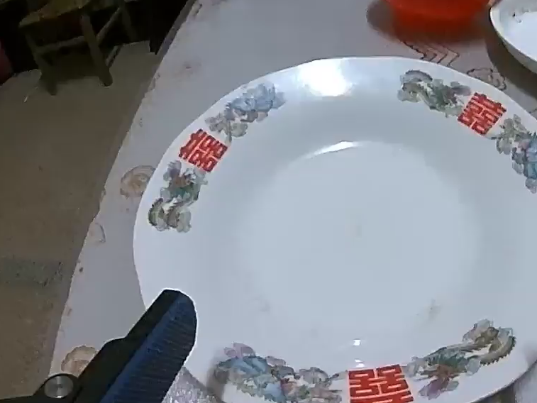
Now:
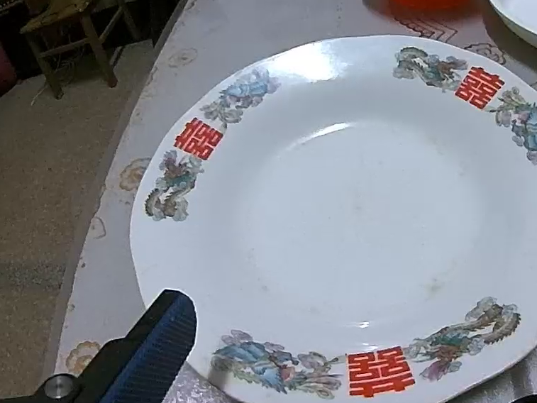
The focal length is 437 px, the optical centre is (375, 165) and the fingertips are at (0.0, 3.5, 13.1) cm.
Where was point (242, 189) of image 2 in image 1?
[244, 202]
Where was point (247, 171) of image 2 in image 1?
[250, 186]
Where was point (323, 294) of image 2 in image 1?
[322, 311]
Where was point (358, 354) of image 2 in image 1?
[358, 371]
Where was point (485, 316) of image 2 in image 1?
[482, 337]
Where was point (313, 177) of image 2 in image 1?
[315, 194]
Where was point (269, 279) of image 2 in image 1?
[269, 298]
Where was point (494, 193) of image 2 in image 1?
[492, 218]
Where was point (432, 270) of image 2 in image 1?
[429, 295]
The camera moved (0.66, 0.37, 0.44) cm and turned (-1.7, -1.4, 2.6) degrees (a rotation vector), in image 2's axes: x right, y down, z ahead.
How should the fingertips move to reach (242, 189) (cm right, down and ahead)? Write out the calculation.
Same point in image 1: (244, 202)
Lens distortion: too large to triangulate
Estimated depth ≈ 20.6 cm
Right of the camera ≈ -6.5 cm
Down from the camera ≈ 1.2 cm
Offset = (right, down, depth) - fingertips = (-6.5, 1.2, 20.6) - (0.0, 3.5, 13.1) = (-6.5, -2.3, 7.5) cm
Between the fingers? no
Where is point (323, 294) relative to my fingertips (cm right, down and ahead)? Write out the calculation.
Same point in image 1: (322, 311)
Lens distortion: small
With the camera's turn undone = (322, 311) rotated by (1.7, 1.4, -2.6) degrees = (340, 298)
Shift in x = 340 - 323 = 17 px
Pixels from centre = 340 - 375 = -35 px
Depth = (focal length * move right - pixels from centre * move ahead) / shift = (437 * 0.66 - (-35) * 0.44) / 17 = (288.42 - (-15.4)) / 17 = 303.82 / 17 = 17.9 cm
Right of the camera ≈ -2.2 cm
Down from the camera ≈ 5.5 cm
Offset = (right, down, depth) - fingertips = (-2.2, 5.5, 17.9) - (0.0, 3.5, 13.1) = (-2.2, 2.0, 4.8) cm
Between the fingers? no
